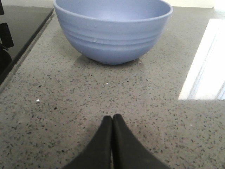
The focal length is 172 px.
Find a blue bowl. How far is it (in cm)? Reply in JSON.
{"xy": [112, 30], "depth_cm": 17.3}
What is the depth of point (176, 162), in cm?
13.4
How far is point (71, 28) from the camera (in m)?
0.188
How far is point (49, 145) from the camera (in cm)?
13.8
